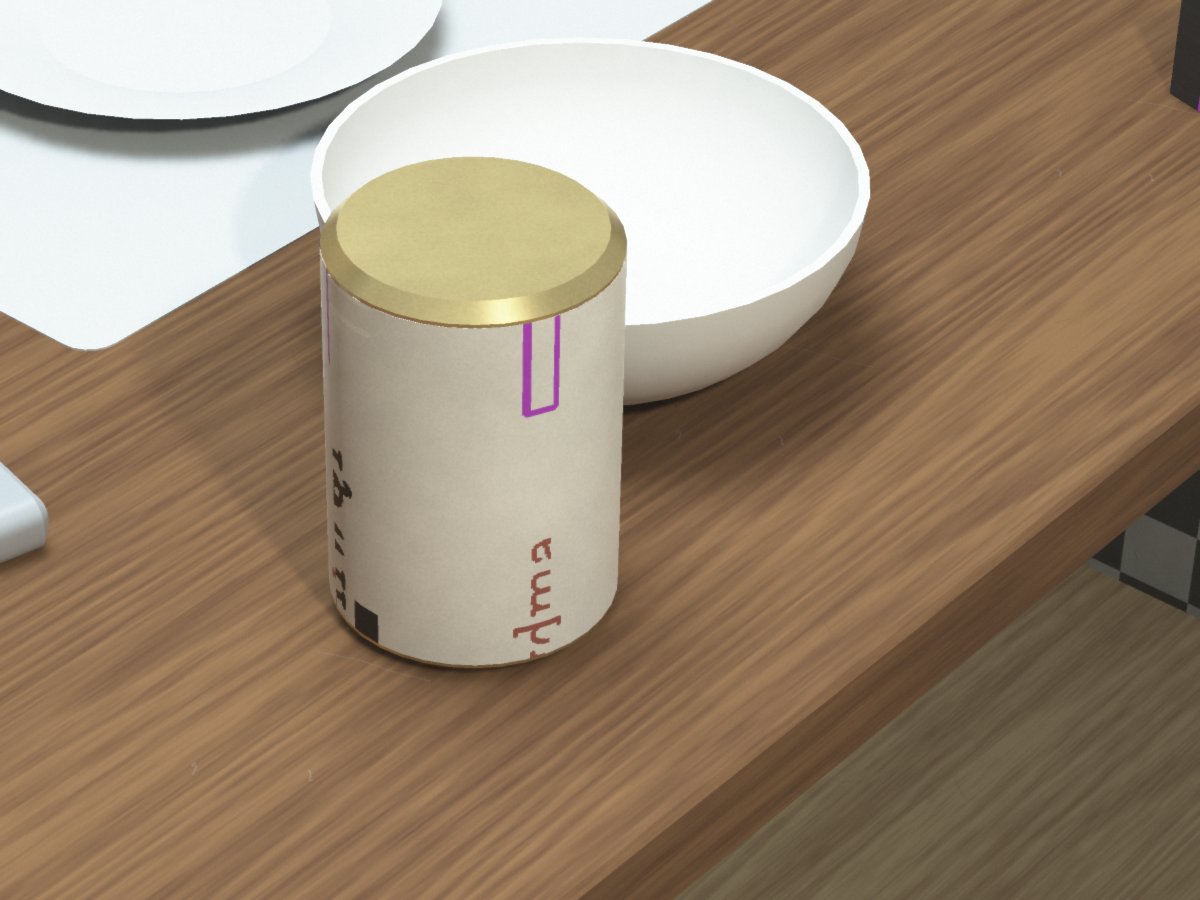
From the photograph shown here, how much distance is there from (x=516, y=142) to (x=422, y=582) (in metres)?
0.22

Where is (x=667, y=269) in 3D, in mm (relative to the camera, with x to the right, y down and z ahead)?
(20, -52, 1046)

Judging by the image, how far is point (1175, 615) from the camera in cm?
239.4

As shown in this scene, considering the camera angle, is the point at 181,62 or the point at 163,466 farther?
the point at 181,62

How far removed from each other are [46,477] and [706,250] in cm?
20.9

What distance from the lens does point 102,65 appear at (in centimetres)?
113.8

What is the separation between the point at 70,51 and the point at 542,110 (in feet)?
0.57

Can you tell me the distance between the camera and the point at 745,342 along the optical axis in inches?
37.60

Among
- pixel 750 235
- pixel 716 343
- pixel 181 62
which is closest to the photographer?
pixel 716 343

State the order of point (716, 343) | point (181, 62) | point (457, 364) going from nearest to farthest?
point (457, 364)
point (716, 343)
point (181, 62)

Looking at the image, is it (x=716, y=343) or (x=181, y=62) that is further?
(x=181, y=62)

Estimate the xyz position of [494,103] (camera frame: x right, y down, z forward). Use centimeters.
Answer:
(-3.1, -10.2, 105.8)

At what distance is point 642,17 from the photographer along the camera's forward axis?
1179mm

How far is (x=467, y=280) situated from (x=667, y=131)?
230mm

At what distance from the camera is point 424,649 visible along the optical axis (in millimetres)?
893

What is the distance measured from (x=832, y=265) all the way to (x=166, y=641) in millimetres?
206

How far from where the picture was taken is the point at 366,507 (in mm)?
878

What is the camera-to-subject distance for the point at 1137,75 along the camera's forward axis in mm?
1156

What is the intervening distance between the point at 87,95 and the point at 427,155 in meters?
0.12

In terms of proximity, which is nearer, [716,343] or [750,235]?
[716,343]

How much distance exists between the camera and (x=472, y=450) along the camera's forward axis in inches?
33.70

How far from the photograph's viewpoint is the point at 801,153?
103.6cm

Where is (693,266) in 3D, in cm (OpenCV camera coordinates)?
(2.7, -5.3, 104.6)
